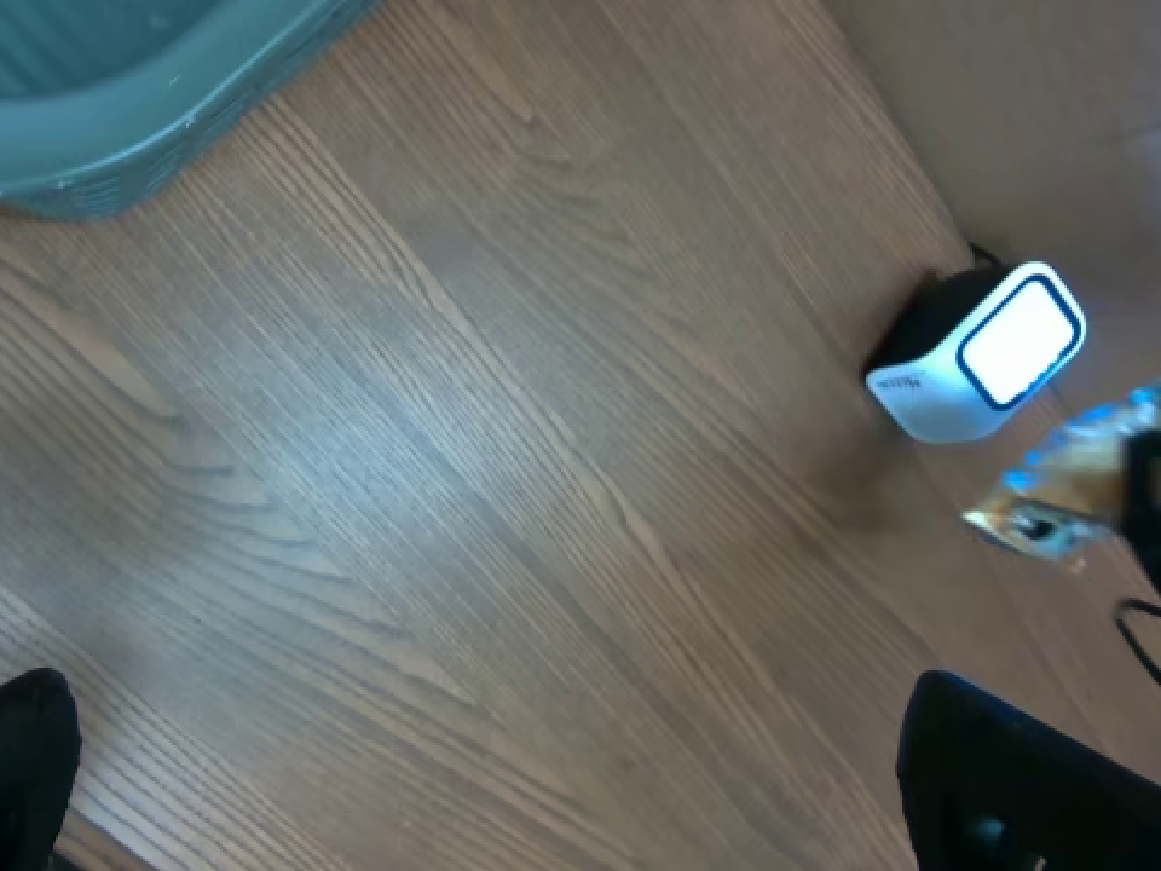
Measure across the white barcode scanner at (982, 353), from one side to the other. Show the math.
True size ≈ 11.0 cm
Edges: (923, 291), (1027, 399)
Size in pixels = √((1027 - 923)² + (399 - 291)²) = 150 px
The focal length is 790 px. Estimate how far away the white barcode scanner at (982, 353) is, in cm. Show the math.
Depth = focal length · true size / size in pixels = 790 · 11.0 / 150 = 57.9 cm
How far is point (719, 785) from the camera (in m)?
0.56
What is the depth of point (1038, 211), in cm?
58.7
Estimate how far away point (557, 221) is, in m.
0.50
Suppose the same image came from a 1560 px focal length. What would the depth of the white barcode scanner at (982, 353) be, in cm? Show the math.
Depth = focal length · true size / size in pixels = 1560 · 11.0 / 150 = 114.4 cm
